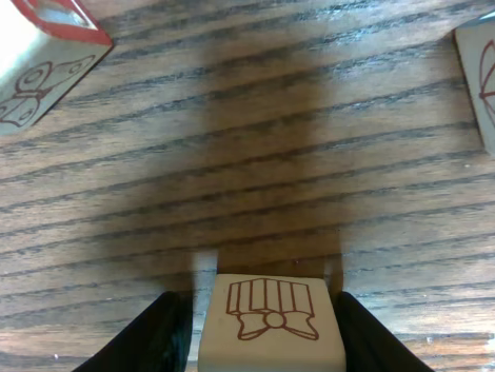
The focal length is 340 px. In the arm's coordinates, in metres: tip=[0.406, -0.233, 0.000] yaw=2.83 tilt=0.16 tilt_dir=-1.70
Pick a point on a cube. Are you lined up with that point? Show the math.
Cube: at (271, 335)
Where the gripper would land: (246, 302)
Offset right in the image ≈ 0.006 m
Offset up in the image ≈ 0.009 m (as if seen from straight overhead; perspective puts the point's pixel below the landing spot)
Image right, in the arm's axes = (cos(yaw), sin(yaw)) = (cos(2.83), sin(2.83)) = (-0.952, 0.307)
Image up, in the arm's axes = (-sin(yaw), cos(yaw)) = (-0.307, -0.952)
Move = offset right · image right + offset up · image up = 0.006 · (-0.952, 0.307) + 0.009 · (-0.307, -0.952) = (-0.008, -0.007) m
New position = tip + move = (0.406, -0.233) + (-0.008, -0.007) = (0.398, -0.240) m
Distance to move = √((-0.008)² + (-0.007)²) = 0.011 m
Lined up (within 0.02 m)? 0.011 < 0.02, so yes
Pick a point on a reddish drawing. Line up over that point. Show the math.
Reddish drawing: at (268, 301)
Where the gripper would land: (246, 302)
Offset right in the image ≈ 0.005 m
Offset up in the image ≈ 0.009 m
Image right, in the arm's axes = (cos(yaw), sin(yaw)) = (cos(2.83), sin(2.83)) = (-0.952, 0.307)
Image up, in the arm's axes = (-sin(yaw), cos(yaw)) = (-0.307, -0.952)
Move = offset right · image right + offset up · image up = 0.005 · (-0.952, 0.307) + 0.009 · (-0.307, -0.952) = (-0.008, -0.007) m
New position = tip + move = (0.406, -0.233) + (-0.008, -0.007) = (0.398, -0.240) m
Distance to move = √((-0.008)² + (-0.007)²) = 0.011 m
Lined up before moving (within 0.02 m)? 0.011 < 0.02, so yes
